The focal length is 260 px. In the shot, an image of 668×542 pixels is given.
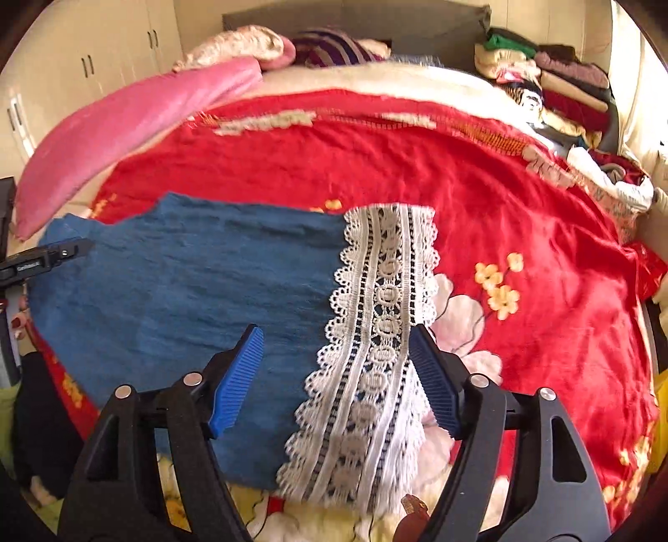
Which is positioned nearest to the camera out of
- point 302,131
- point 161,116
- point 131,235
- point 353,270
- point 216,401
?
point 216,401

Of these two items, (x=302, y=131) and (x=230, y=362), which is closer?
(x=230, y=362)

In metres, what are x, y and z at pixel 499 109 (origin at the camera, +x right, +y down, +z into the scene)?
(0.531, -0.499, 0.576)

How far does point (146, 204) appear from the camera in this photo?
28.0cm

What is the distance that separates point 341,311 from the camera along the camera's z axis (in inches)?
6.27

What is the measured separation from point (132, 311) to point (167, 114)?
734 mm

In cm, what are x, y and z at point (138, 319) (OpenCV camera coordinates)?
(-15.8, 4.3, 16.2)

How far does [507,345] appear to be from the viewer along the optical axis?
141 millimetres

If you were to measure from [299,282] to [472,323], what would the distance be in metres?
0.12

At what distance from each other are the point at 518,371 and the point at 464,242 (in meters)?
0.11

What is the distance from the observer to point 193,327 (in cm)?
15.9

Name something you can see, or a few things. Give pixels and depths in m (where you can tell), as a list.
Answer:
- bed [521,200]: 0.222 m
- lace hem [375,333]

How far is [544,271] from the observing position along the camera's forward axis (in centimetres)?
17.0

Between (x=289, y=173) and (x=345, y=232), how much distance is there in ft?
0.45

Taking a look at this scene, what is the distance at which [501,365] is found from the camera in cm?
13.3

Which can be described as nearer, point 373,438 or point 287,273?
point 373,438

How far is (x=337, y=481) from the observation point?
9.7 cm

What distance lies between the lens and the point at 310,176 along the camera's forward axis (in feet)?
0.92
